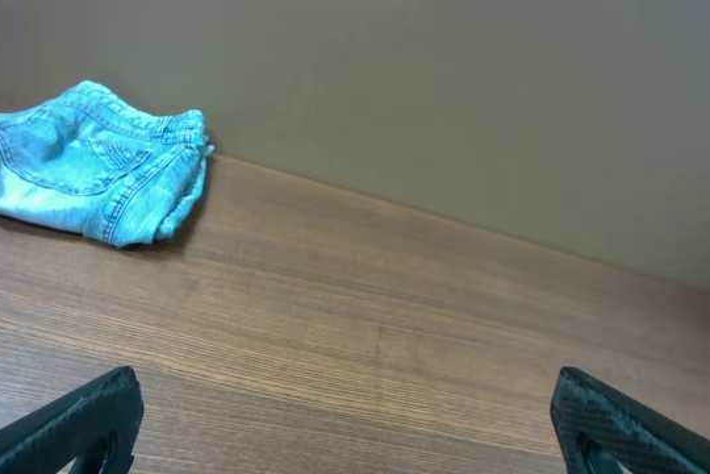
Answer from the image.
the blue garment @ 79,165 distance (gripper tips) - 44.0 centimetres
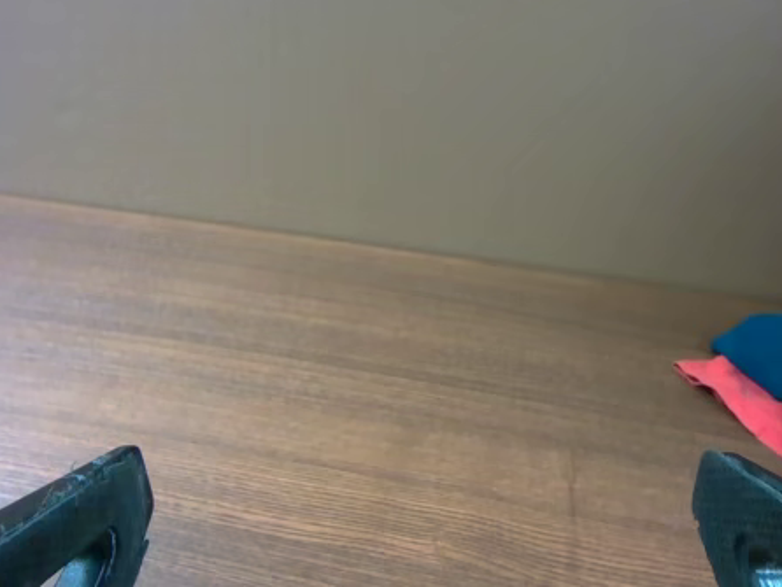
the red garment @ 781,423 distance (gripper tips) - 40.9 centimetres
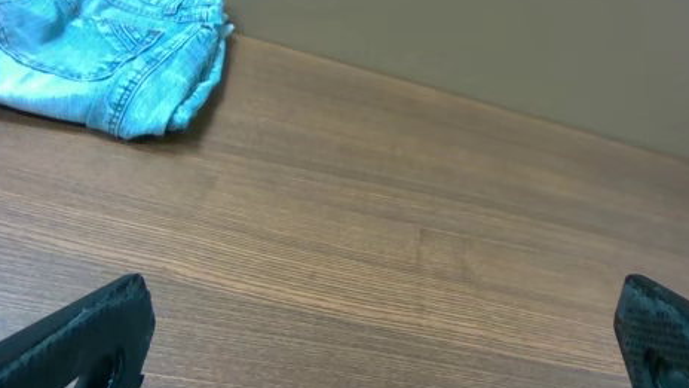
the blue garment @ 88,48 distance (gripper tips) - 43.6 centimetres
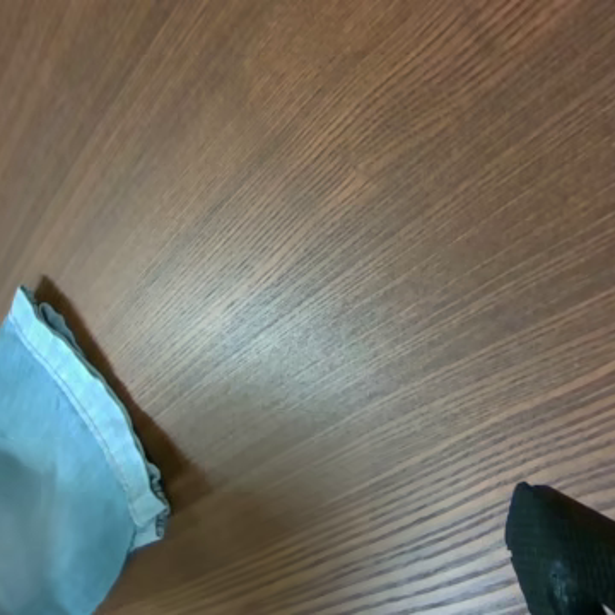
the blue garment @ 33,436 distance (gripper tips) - 40.4 centimetres
